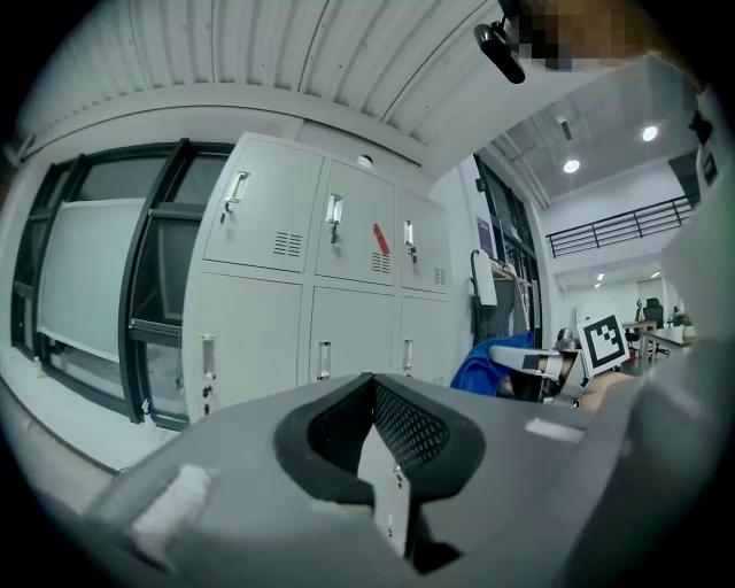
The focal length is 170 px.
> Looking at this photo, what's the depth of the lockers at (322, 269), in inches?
18 inches
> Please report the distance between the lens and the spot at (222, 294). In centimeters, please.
33 centimeters
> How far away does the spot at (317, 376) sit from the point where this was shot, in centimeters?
42 centimeters
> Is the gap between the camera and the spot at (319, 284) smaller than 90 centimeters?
yes
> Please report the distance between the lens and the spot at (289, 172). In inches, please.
17 inches
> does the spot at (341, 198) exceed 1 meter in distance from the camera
no
